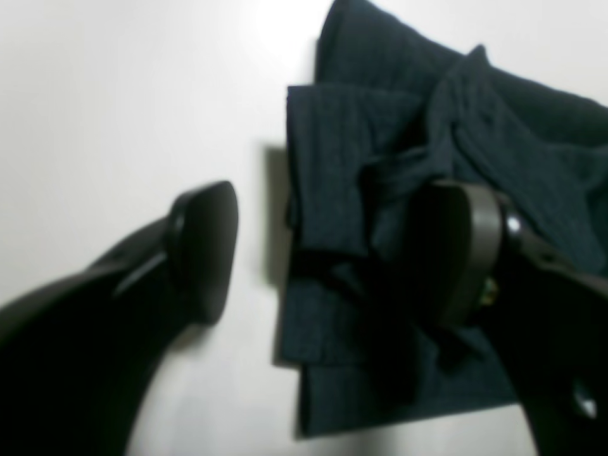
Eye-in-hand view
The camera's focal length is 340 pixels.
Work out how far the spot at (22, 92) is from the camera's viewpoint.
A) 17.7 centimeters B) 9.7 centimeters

B)

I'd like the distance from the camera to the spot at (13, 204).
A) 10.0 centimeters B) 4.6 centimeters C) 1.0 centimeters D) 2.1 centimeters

A)

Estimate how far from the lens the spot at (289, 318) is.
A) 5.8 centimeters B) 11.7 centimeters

B)

